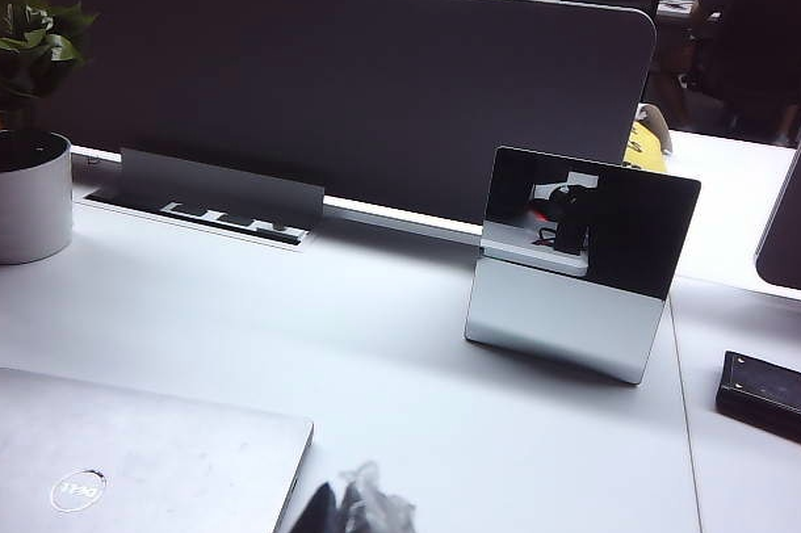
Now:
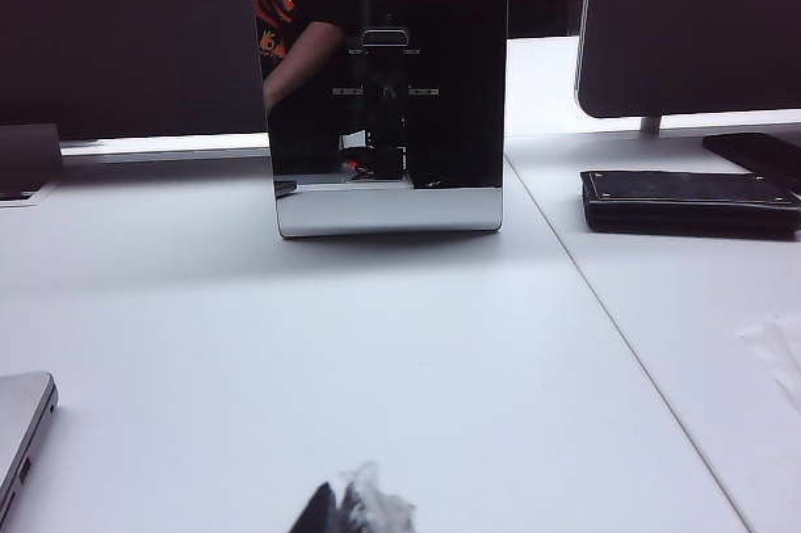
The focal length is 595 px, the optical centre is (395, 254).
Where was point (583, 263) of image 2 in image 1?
[697, 443]
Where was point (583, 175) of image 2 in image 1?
[727, 354]
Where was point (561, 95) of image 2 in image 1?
[749, 235]
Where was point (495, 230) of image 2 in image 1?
[635, 384]
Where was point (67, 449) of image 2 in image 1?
[319, 474]
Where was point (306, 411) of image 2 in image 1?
[460, 501]
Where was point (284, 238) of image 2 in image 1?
[467, 340]
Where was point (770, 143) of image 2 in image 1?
out of view
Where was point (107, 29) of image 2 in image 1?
[378, 129]
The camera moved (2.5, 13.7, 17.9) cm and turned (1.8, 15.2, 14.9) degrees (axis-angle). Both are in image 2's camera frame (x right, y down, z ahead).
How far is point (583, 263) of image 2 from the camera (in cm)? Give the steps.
Match in image 1: (697, 443)
Lens distortion: small
With the camera's turn undone = (697, 443) rotated by (-1.8, -15.2, -14.9) degrees = (557, 386)
Parallax in y = 386 - 263 = 123 px
Pixels from centre = 386 - 254 = 132 px
Depth = (focal length * move down - pixels from centre * move ahead) / parallax = (595 * 13.7 - 132 * 17.9) / 123 = (8151.5 - 2362.8) / 123 = 5788.7 / 123 = 47.1 cm
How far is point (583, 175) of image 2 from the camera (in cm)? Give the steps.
Match in image 1: (727, 354)
Lens distortion: small
With the camera's turn undone = (727, 354) rotated by (-1.8, -15.2, -14.9) degrees = (560, 301)
Parallax in y = 301 - 175 = 126 px
Pixels from centre = 301 - 254 = 47 px
Depth = (focal length * move down - pixels from centre * move ahead) / parallax = (595 * 13.7 - 47 * 17.9) / 126 = (8151.5 - 841.3) / 126 = 7310.2 / 126 = 58.0 cm
